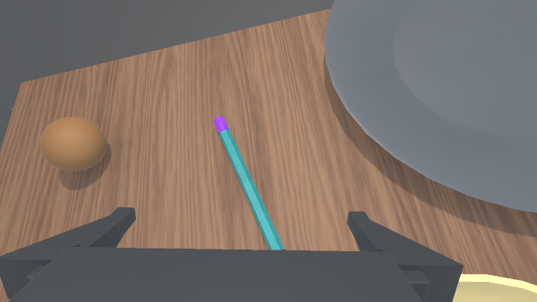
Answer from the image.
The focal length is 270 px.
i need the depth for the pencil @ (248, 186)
19.0 centimeters

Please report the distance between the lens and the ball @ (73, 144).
19.6 centimeters

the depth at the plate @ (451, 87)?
19.9 centimeters

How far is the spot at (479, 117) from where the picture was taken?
18.7 centimeters

